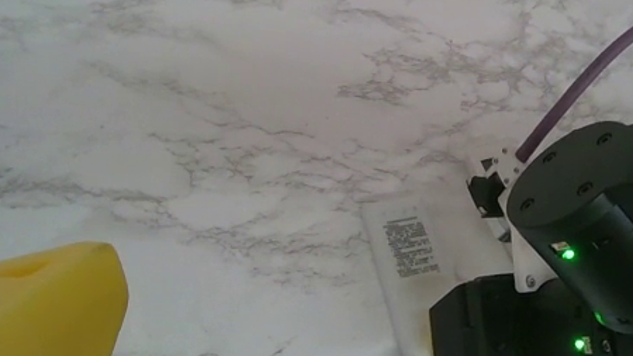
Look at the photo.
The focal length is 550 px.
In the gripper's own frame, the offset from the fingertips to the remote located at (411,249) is 6 mm right, 212 mm down and 225 mm forward.
